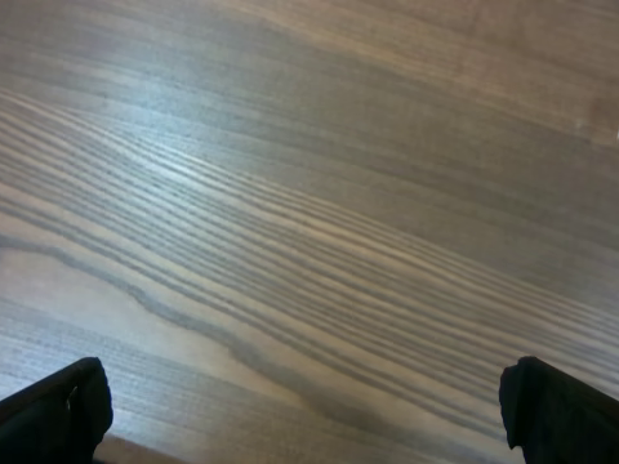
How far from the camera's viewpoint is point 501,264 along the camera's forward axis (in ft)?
1.05

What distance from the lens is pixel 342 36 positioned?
0.34 metres

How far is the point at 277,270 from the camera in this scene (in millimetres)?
320

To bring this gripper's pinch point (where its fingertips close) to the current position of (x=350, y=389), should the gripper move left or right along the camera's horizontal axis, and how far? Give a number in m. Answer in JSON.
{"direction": "right", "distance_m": 0.030}

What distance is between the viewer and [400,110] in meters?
0.33

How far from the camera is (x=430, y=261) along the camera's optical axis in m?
0.32

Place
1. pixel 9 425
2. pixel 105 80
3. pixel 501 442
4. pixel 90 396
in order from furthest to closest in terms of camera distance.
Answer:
1. pixel 105 80
2. pixel 501 442
3. pixel 90 396
4. pixel 9 425

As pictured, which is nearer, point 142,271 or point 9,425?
point 9,425

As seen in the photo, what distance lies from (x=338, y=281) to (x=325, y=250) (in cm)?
2.5

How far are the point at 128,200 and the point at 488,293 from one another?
28.6cm

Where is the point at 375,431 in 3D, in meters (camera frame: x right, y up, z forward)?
(0.049, -0.146, 0.306)

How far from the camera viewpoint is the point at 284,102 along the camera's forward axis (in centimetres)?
33.4

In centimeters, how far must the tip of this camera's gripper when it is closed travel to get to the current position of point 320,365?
22.6

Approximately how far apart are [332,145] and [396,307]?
135 millimetres

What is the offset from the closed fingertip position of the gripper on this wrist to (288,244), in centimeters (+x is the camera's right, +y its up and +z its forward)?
(-1.6, 2.5, 22.7)

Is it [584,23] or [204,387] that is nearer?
[204,387]

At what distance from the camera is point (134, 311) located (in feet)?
1.04

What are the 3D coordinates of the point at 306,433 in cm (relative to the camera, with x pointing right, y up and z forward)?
(-0.2, -14.8, 30.6)

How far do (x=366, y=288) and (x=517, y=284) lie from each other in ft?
0.38

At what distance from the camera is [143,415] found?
1.011 feet

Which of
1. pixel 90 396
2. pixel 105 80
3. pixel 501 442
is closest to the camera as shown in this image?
pixel 90 396

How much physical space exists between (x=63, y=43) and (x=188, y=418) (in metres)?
0.32

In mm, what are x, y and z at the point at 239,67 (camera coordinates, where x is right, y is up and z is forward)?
(-56, 133, 338)

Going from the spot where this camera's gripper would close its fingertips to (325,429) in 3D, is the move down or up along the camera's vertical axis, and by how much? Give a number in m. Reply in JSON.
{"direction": "down", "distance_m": 0.111}

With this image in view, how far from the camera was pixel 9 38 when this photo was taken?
1.122ft

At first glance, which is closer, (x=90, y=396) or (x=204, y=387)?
(x=90, y=396)

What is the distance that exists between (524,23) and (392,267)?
230 mm
